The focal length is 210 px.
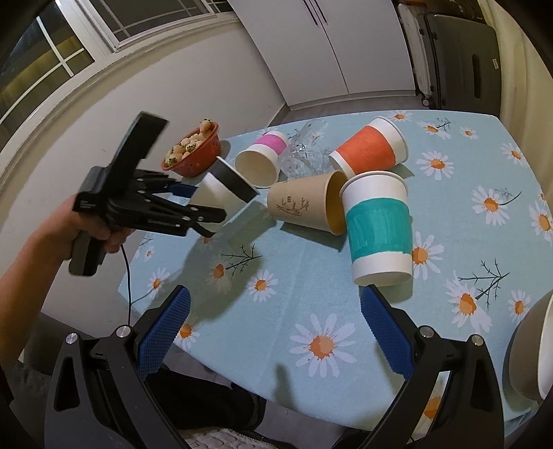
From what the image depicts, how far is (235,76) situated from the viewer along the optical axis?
1029mm

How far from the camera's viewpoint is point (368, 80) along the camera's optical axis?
1.081 meters

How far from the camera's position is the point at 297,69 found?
1192 millimetres

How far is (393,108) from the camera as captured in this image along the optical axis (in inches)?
40.73

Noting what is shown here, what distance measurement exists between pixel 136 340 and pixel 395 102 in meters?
1.603

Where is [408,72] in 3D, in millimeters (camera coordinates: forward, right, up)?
(884, 880, 1036)

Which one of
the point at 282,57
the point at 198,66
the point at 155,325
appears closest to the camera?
the point at 155,325

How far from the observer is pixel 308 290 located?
21.7 cm

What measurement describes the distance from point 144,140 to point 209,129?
0.423 meters

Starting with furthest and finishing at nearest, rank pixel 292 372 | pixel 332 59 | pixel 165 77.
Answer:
pixel 332 59, pixel 165 77, pixel 292 372

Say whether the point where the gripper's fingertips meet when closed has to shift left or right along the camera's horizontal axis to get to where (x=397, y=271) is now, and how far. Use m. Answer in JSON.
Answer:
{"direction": "right", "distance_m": 0.093}

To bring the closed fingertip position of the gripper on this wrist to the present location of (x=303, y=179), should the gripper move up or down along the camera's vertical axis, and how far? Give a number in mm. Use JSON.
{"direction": "up", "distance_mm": 93}

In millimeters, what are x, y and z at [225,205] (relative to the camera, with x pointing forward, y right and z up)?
(254, -59, 30)

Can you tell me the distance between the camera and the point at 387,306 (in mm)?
85

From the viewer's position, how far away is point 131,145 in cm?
14.4

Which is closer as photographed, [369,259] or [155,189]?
[369,259]

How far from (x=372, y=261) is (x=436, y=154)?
8.94 inches

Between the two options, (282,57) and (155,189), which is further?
(282,57)

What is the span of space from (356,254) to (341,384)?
0.120 m

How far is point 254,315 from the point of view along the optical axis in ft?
0.742

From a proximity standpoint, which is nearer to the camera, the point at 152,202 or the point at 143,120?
the point at 143,120

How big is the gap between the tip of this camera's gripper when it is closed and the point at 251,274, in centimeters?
13.7

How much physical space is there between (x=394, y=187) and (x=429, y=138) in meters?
0.202

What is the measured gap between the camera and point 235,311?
0.786 ft

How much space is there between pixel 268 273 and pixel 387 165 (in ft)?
0.656

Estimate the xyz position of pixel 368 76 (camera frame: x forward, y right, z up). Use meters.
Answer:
(1.053, 0.639, 1.040)

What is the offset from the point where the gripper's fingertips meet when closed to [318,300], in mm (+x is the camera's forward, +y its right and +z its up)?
(76, 44, -36)
